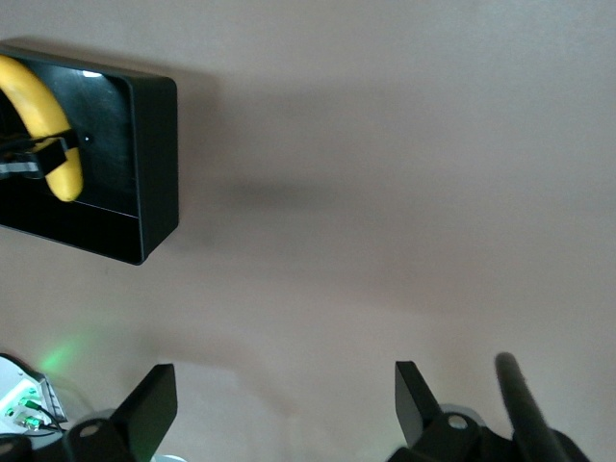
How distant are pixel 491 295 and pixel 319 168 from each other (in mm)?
288

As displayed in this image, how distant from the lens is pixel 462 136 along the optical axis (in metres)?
0.43

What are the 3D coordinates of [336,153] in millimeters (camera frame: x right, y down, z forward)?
(33, -100, 473)

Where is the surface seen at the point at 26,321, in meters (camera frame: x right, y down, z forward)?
(-0.605, 0.191, 0.785)

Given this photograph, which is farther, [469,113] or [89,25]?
[89,25]

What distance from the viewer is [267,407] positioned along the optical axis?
711 mm

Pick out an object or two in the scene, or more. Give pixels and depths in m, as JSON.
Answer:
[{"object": "tray", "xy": [159, 155], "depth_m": 0.468}]

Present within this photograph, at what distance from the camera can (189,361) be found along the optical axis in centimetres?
71.1

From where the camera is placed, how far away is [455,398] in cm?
59.0

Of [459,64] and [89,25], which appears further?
[89,25]

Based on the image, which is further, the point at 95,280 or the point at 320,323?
the point at 95,280

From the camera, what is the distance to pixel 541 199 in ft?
1.42

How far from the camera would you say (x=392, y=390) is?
0.61 m

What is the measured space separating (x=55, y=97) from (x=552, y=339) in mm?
769

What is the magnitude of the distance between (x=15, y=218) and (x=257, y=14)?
450 mm

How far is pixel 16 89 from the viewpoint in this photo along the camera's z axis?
1.463 feet

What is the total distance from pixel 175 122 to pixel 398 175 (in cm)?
30.1

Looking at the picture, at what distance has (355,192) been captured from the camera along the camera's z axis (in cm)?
48.8
